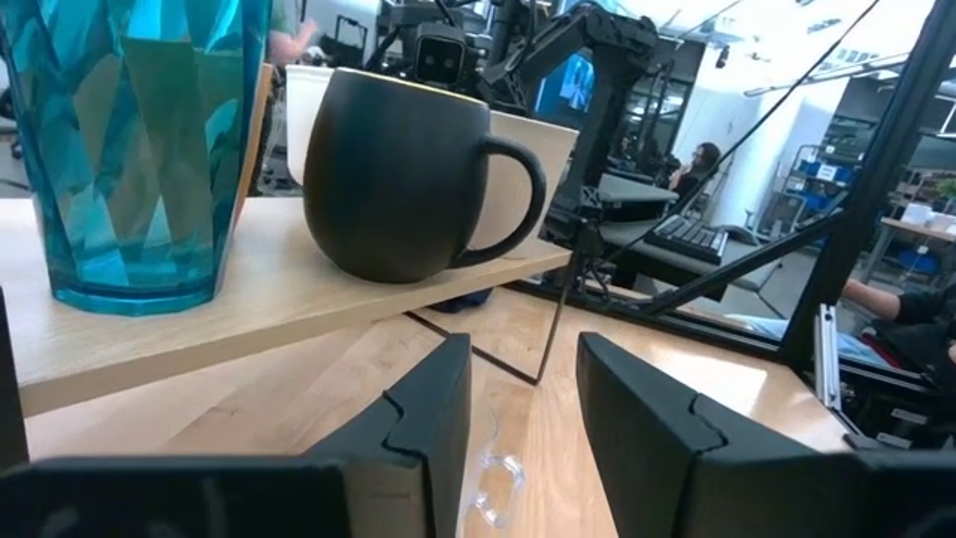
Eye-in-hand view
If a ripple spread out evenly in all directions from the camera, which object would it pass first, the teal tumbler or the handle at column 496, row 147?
the teal tumbler
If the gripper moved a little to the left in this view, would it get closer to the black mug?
yes
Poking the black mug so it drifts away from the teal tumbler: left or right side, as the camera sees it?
left
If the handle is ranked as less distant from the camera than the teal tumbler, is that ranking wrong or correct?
wrong
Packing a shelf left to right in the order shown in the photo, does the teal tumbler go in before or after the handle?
before
